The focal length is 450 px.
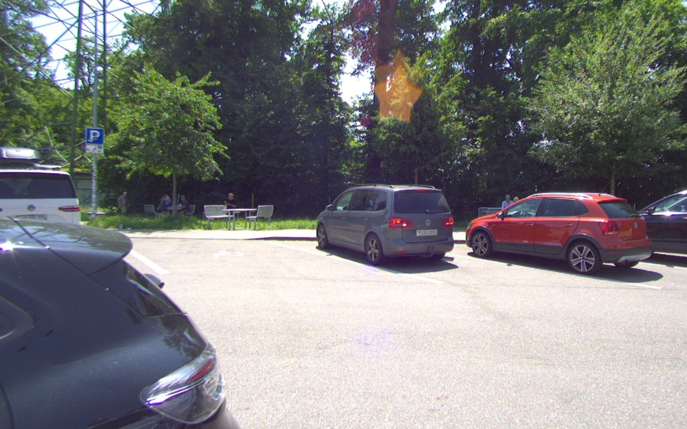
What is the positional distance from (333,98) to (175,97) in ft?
33.0

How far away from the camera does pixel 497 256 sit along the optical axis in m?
10.1

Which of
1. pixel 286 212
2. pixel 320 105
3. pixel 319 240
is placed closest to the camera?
pixel 319 240

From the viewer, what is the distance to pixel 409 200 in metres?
10.0

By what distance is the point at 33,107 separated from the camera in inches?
1886

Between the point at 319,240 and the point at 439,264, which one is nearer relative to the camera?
the point at 439,264

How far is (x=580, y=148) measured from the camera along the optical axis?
1667 centimetres

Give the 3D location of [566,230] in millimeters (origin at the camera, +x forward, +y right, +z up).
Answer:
(8432, 4292, -299)

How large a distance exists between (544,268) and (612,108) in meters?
9.94

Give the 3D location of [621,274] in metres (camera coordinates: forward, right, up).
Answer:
(7.89, 5.01, -1.04)

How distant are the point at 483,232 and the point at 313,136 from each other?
19.2m

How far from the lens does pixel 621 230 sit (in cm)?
779

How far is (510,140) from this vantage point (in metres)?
24.2

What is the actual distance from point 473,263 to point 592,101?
32.8 feet

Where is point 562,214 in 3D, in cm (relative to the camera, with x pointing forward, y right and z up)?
(863, 433, -1)

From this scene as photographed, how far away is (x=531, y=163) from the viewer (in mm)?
22964

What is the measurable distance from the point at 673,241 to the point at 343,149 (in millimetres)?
19929

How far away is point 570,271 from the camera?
819 centimetres

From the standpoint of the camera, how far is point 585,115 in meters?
17.7

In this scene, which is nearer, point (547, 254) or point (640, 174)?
point (547, 254)

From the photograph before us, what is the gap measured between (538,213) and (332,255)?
4.50 metres

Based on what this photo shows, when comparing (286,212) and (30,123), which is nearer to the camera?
(286,212)

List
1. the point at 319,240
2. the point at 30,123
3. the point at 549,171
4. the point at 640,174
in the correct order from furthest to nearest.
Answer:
the point at 30,123 → the point at 549,171 → the point at 640,174 → the point at 319,240
